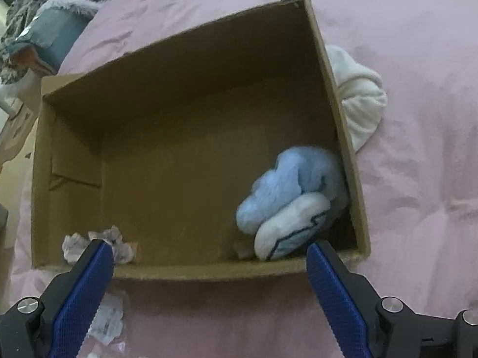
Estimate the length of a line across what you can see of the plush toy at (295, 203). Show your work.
Real span ≈ 5.5 cm
Edges: (270, 170), (317, 232)
Apparent span = sqrt((317 - 270)^2 + (232 - 170)^2) = 78 px
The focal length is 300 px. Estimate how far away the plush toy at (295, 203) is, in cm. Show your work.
Distance = focal length * real span / apparent span = 300 * 5.5 / 78 = 21.2 cm
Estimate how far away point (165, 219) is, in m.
0.309
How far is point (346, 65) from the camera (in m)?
0.278
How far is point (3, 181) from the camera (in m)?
1.791
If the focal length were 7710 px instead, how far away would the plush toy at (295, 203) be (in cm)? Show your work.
Distance = focal length * real span / apparent span = 7710 * 5.5 / 78 = 543.7 cm
